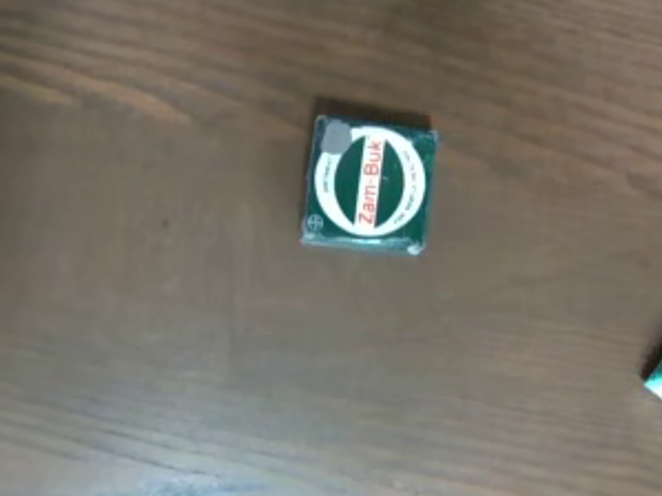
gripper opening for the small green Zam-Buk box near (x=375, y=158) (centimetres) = 6.1
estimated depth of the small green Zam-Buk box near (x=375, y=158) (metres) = 0.363
